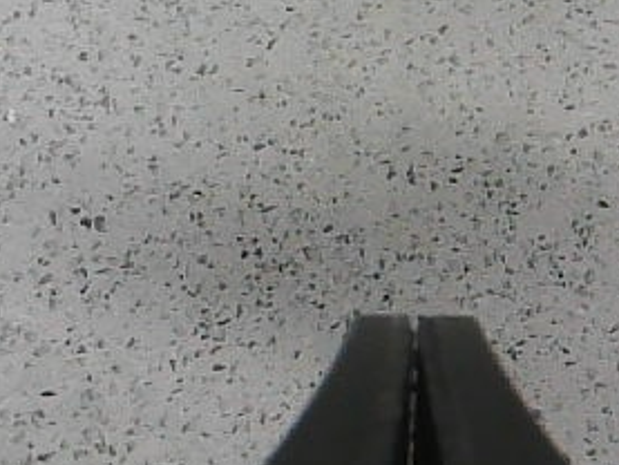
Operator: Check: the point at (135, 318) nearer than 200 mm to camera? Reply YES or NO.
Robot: NO.
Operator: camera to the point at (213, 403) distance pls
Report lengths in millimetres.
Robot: 280 mm.
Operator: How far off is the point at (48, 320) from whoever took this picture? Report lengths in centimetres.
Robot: 29 cm.
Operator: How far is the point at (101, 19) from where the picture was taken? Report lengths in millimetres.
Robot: 315 mm.
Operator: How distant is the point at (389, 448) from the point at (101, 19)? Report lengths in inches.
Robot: 10 in.
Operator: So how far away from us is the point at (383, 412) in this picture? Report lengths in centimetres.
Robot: 9 cm.
